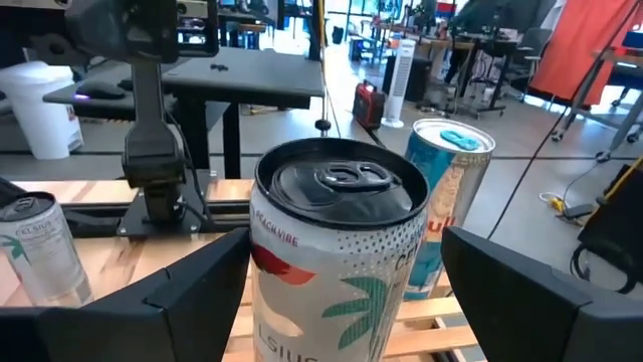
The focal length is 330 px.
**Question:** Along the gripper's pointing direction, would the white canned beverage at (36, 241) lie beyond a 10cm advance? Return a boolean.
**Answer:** true

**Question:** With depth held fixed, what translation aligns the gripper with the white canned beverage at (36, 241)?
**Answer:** 30.2cm to the left, 11.8cm down

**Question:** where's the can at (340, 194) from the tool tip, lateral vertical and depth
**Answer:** 0.4cm to the left, 1.8cm up, 0.5cm back

